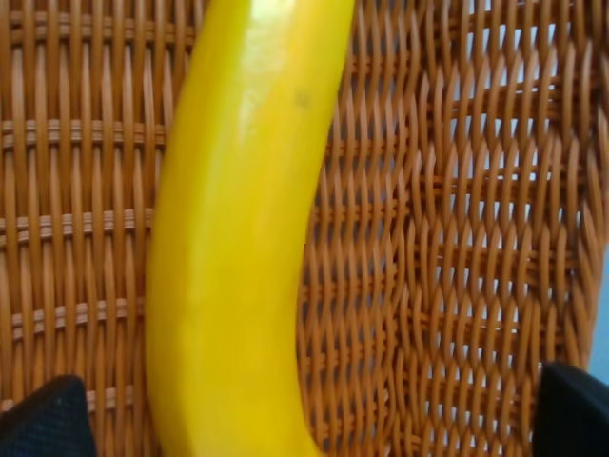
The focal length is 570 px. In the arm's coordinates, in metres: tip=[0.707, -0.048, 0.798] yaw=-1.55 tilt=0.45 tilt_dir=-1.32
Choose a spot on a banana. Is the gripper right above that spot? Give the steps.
Banana: pixel (232, 248)
Spot straight below the gripper: (278, 330)
Offset right in the picture ≈ -0.011 m
Offset up in the picture ≈ 0.022 m
Picture right, in the arm's axes = (cos(yaw), sin(yaw)) = (cos(-1.55), sin(-1.55)) = (0.021, -1.000)
Picture up, in the arm's axes = (-sin(yaw), cos(yaw)) = (1.000, 0.021)
Move = offset right * picture right + offset up * picture up = -0.011 * (0.021, -1.000) + 0.022 * (1.000, 0.021) = (0.022, 0.011) m
New position = tip + move = (0.707, -0.048) + (0.022, 0.011) = (0.729, -0.037) m
Distance to move = sqrt(0.022^2 + 0.011^2) = 0.025 m
Lined up (within 0.02 m)? 0.025 >= 0.02, so no
